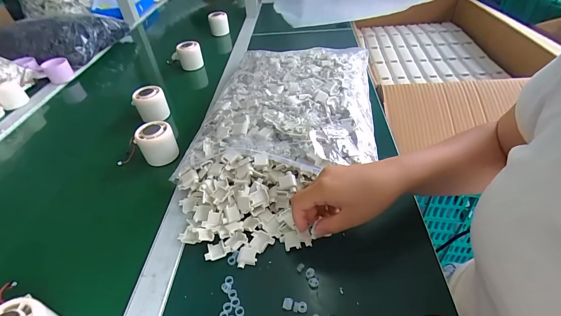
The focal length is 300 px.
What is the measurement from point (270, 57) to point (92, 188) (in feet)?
1.322

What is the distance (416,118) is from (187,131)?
3.939 feet

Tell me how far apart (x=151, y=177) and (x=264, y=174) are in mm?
210

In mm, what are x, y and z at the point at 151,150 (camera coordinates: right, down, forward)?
(-203, -12, 466)

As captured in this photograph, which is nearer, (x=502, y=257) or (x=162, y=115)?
(x=502, y=257)

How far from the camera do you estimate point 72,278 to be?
45.4 centimetres

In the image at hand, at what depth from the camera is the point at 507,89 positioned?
61.8 cm

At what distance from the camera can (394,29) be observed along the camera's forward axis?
3.676ft

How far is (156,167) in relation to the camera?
1.603 feet

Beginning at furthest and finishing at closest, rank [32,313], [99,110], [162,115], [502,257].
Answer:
[99,110], [162,115], [32,313], [502,257]

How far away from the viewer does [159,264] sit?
1.147 ft

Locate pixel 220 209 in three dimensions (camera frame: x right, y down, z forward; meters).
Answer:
(-0.078, 0.067, 0.384)

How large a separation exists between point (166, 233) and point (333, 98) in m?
0.322

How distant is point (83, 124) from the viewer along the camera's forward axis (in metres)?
0.766

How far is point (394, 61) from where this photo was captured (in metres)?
0.951

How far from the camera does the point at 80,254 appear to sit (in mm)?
468

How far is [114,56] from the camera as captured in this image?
0.902m

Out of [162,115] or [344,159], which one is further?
[162,115]

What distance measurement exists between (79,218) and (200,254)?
0.863 ft

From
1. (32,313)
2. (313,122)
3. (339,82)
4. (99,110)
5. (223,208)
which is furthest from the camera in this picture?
(99,110)

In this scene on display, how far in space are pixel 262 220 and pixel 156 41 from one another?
1.431 m

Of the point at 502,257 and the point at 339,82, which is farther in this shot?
the point at 339,82

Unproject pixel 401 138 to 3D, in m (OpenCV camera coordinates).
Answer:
(0.280, -0.044, 0.685)
